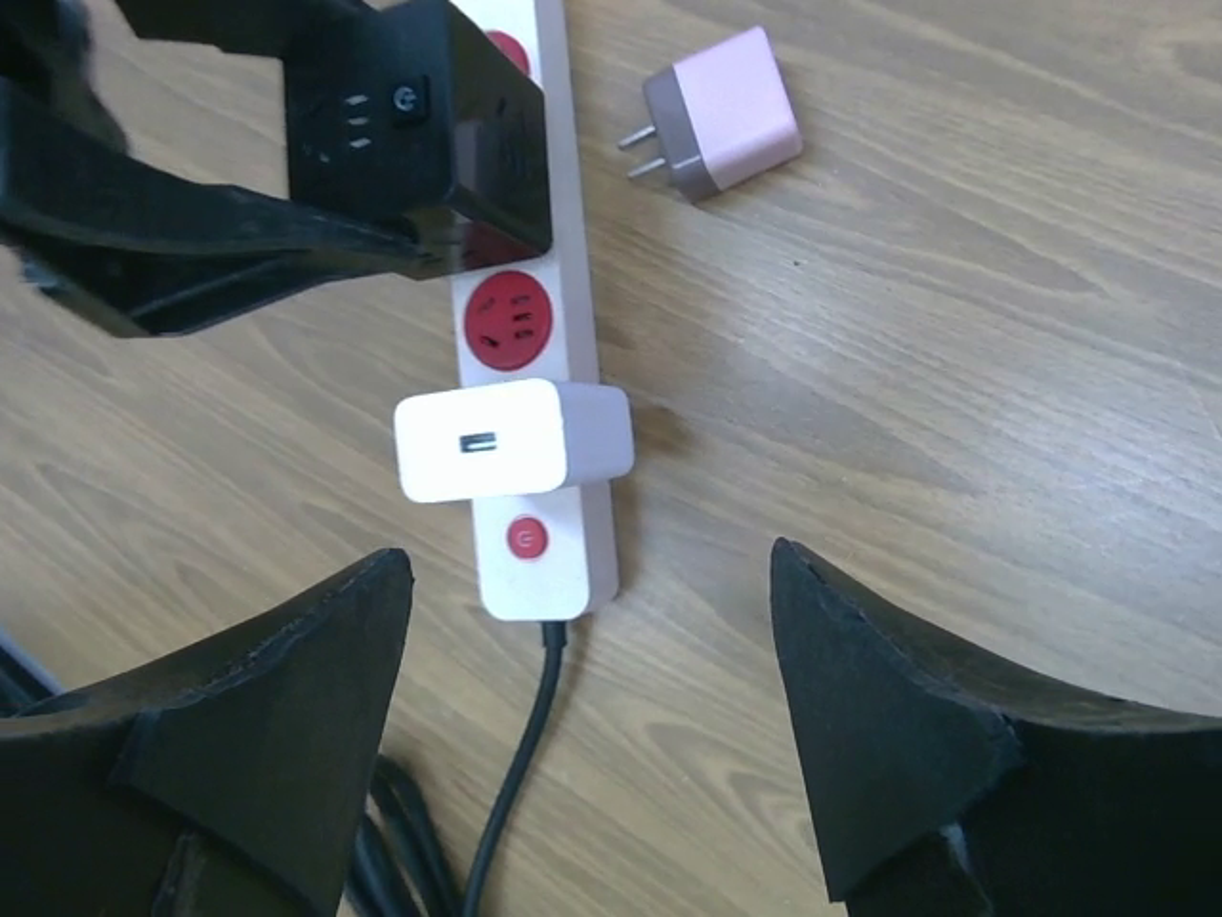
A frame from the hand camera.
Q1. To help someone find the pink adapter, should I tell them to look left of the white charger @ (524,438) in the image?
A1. no

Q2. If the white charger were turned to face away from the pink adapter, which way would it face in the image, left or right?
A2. left

